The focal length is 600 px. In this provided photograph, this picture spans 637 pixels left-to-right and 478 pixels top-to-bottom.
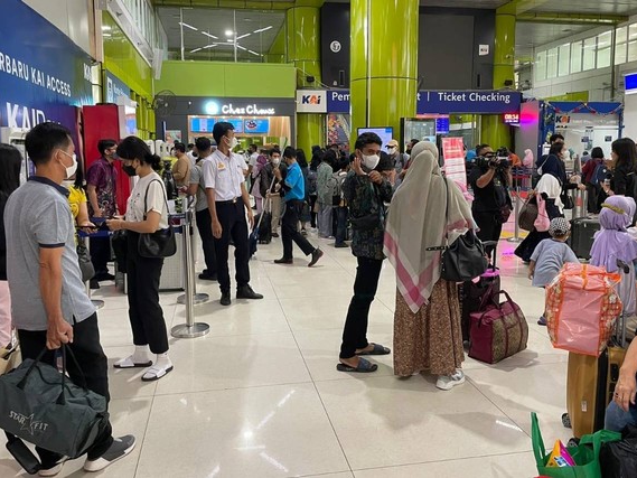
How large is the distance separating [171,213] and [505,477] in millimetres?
3654

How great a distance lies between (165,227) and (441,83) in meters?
18.1

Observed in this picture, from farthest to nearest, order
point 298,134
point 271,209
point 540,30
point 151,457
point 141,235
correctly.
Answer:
point 540,30 → point 298,134 → point 271,209 → point 141,235 → point 151,457

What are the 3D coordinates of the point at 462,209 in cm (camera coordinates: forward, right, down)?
(348, 84, -17)

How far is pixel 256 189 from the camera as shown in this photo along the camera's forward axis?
9.50 m

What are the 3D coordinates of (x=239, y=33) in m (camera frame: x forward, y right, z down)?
(21.70, -2.88, -7.47)

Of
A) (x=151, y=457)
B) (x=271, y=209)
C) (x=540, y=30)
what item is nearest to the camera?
(x=151, y=457)

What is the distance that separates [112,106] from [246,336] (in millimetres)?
3801

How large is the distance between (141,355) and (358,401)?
5.09 ft

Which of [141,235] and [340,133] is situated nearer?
[141,235]

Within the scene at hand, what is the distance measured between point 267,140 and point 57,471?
16.4 meters

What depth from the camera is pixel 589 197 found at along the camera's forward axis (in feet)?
30.3

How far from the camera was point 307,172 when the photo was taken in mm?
10118

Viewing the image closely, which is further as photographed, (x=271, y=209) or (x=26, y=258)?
(x=271, y=209)

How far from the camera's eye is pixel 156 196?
355 centimetres

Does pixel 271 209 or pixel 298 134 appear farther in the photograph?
pixel 298 134

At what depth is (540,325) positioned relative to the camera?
191 inches

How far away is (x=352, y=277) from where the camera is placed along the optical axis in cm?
691

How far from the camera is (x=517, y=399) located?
3434 millimetres

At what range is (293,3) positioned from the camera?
18.3 metres

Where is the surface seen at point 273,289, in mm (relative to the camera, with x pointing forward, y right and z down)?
(6251, -467, 526)

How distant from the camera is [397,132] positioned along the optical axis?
10.8 metres

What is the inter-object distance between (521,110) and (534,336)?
15999 mm
